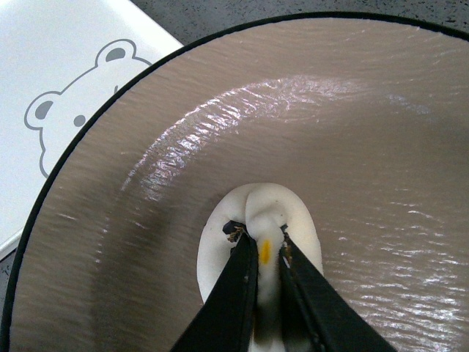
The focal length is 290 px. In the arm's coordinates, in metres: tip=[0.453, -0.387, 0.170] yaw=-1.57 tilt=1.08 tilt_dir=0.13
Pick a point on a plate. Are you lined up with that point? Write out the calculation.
Plate: at (339, 110)
Going straight down, the gripper lands at: (259, 241)
Offset right in the image ≈ 0.038 m
Offset up in the image ≈ 0.064 m
Image right, in the arm's axes = (cos(yaw), sin(yaw)) = (cos(-1.57), sin(-1.57)) = (0.001, -1.000)
Image up, in the arm's axes = (-sin(yaw), cos(yaw)) = (1.000, 0.001)
Move = offset right × image right + offset up × image up = 0.038 × (0.001, -1.000) + 0.064 × (1.000, 0.001) = (0.064, -0.038) m
Goal = tip + move = (0.453, -0.387) + (0.064, -0.038) = (0.517, -0.425) m
Length of the move = √(0.064² + (-0.038)²) = 0.074 m
Lined up (within 0.02 m)? 0.074 ≥ 0.02, so no
